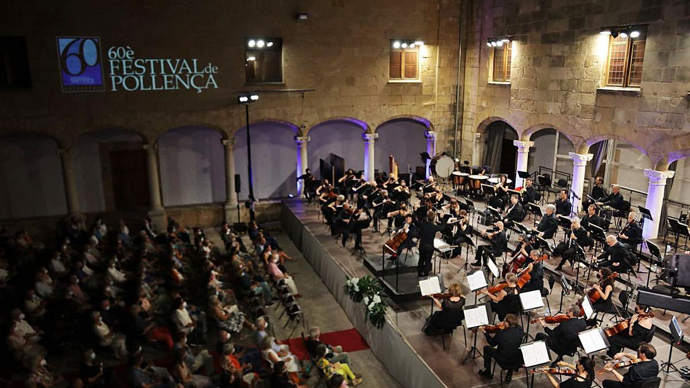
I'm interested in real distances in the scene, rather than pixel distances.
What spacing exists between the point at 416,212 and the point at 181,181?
29.8ft

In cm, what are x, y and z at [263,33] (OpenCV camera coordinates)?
(-264, -517, 1750)

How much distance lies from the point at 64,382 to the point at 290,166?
11914mm

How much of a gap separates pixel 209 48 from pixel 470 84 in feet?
29.9

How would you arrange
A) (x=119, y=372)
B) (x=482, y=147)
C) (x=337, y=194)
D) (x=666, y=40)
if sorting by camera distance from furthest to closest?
1. (x=482, y=147)
2. (x=337, y=194)
3. (x=666, y=40)
4. (x=119, y=372)

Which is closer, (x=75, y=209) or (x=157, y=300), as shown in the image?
(x=157, y=300)

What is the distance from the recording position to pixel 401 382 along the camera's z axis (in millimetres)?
9656

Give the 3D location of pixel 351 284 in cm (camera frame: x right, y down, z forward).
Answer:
(14, 187, 1127)

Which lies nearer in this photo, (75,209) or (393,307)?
(393,307)

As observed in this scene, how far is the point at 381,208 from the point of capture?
1491cm

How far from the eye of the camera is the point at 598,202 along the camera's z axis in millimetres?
14492

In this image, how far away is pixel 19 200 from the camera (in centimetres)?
1752

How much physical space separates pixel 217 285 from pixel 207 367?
254 cm

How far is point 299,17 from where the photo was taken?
57.4 feet

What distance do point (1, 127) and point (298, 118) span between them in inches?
349

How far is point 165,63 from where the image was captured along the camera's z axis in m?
16.8

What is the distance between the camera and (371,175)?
19844 mm

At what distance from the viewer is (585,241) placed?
12.0m

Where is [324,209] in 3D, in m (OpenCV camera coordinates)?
(-0.60, 0.45, 15.56)

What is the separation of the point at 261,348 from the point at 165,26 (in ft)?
37.6

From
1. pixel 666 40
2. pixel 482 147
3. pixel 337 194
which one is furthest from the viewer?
pixel 482 147

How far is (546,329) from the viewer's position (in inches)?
359

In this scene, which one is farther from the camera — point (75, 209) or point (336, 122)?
point (336, 122)
